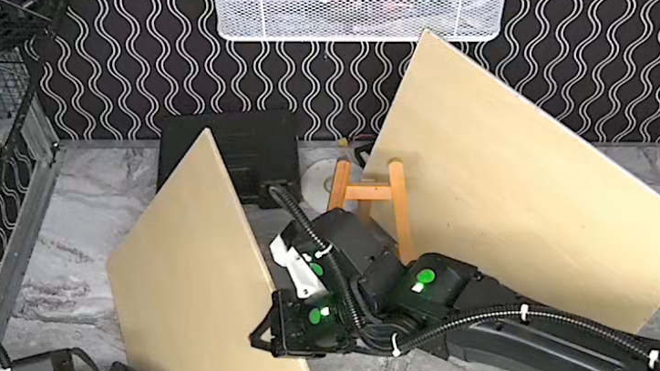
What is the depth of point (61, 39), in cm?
110.9
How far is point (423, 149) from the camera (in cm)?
96.2
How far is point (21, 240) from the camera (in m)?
1.154
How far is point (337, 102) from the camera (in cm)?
120.9
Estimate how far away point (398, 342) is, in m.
0.577
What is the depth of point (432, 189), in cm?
94.7
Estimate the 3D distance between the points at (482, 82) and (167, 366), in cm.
55.1
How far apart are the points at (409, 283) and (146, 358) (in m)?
0.504
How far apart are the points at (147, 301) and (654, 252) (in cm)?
67.5
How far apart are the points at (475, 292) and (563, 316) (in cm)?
7.9
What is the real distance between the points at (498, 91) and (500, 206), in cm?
14.8
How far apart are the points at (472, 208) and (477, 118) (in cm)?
12.4
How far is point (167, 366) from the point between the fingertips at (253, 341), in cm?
18.5
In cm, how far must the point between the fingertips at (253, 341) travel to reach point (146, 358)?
24.8
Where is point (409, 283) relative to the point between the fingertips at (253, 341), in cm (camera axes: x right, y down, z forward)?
15.7, -8.4, -18.5
